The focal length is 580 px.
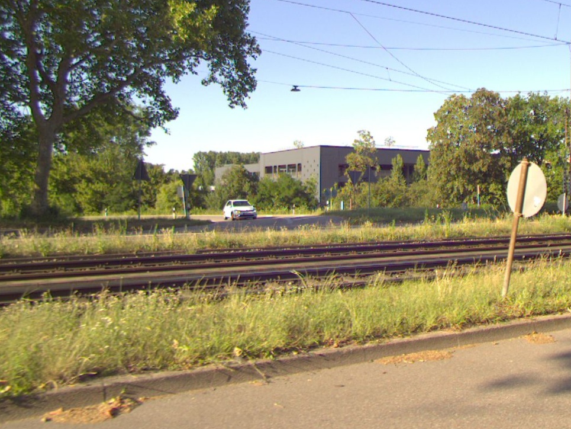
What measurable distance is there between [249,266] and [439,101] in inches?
2088

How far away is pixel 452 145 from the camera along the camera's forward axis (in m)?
54.1

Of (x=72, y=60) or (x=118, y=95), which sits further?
(x=118, y=95)

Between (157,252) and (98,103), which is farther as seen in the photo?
(98,103)

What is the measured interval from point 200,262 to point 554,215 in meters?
12.6

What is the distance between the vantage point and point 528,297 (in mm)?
6058

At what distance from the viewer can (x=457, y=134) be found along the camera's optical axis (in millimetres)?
55332

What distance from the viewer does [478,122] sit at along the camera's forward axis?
54.3 meters

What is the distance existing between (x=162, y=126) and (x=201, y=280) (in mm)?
25816

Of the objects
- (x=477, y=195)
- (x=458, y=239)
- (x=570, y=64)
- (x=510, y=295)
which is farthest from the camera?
(x=477, y=195)

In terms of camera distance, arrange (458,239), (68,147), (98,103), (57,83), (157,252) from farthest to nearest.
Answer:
(68,147), (98,103), (57,83), (458,239), (157,252)

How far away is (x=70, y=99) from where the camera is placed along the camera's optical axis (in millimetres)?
32843

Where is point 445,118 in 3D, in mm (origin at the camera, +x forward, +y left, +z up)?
(55294, -15731, 9000)

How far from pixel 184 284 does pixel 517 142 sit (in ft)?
177

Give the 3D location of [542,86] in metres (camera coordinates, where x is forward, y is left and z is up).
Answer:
(56.90, -26.51, 12.66)

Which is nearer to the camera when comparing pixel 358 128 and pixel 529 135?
pixel 529 135

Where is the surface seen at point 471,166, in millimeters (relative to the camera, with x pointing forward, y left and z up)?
(57197, -18852, 4616)

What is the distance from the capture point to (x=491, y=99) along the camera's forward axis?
179 ft

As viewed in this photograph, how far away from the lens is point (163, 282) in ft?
28.2

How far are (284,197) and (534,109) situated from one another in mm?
31896

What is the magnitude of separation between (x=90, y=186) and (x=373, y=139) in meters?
40.6

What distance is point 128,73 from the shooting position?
2838cm

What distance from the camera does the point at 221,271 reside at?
9.65 metres
